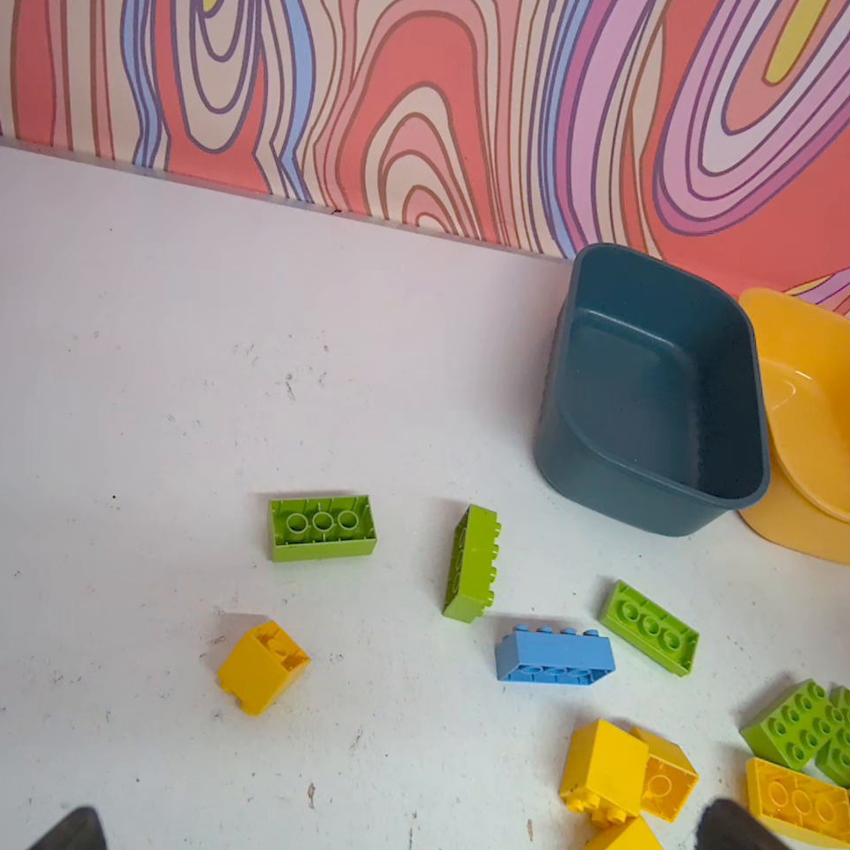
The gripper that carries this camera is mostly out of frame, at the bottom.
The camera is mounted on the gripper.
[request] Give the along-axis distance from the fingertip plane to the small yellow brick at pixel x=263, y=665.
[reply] The small yellow brick at pixel x=263, y=665: 179 millimetres.
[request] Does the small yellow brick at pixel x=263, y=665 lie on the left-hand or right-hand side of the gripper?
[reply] Left!
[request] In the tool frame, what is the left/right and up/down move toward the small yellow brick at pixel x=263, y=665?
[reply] Move the gripper 65 millimetres left and 119 millimetres down.
